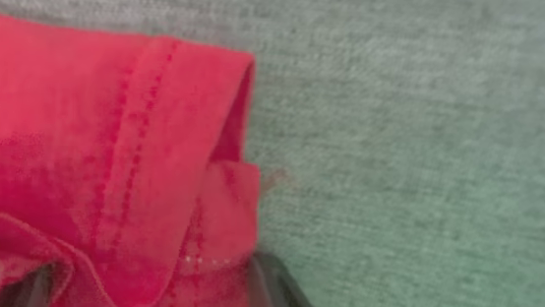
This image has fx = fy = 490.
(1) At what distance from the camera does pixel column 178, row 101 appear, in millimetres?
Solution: Approximately 85 millimetres.
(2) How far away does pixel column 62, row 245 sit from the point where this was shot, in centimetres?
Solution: Approximately 8.8 centimetres.
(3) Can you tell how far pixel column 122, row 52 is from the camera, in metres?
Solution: Approximately 0.085 metres.
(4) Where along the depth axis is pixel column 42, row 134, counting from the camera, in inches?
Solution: Approximately 3.4 inches.
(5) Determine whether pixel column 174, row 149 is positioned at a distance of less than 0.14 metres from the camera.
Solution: Yes.
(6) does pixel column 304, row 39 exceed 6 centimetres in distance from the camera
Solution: Yes.
